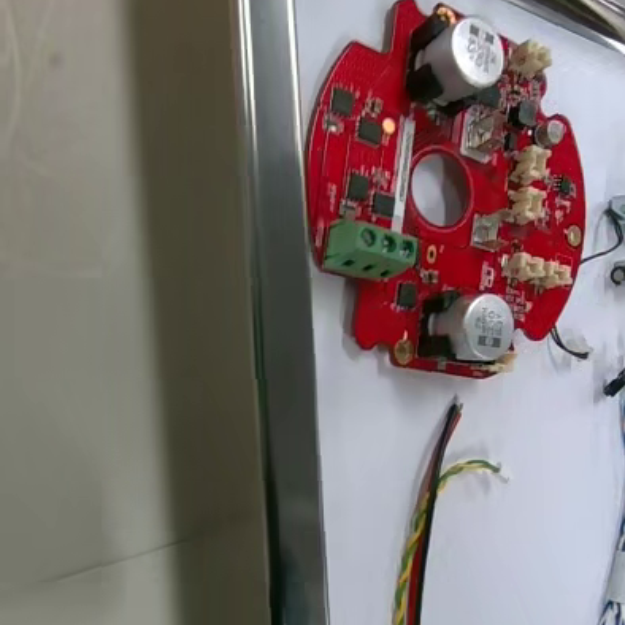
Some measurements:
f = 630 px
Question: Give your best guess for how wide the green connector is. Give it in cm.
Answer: 1.3 cm

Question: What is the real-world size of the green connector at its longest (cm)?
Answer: 2.2 cm

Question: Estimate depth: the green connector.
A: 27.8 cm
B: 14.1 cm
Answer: B

